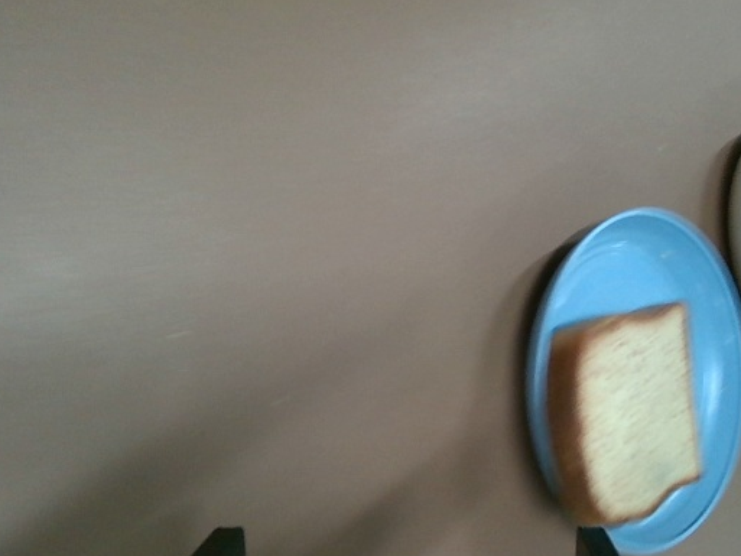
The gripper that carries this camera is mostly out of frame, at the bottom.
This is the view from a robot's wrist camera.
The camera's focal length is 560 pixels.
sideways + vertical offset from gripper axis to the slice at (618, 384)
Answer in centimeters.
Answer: 10.0cm right, then 2.0cm up
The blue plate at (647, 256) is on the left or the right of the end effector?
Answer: right
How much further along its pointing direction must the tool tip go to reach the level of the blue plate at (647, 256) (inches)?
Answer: 7.9in
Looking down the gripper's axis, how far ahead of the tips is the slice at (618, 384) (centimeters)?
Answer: 13.3cm
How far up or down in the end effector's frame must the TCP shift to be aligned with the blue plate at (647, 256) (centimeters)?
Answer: 9.0cm up
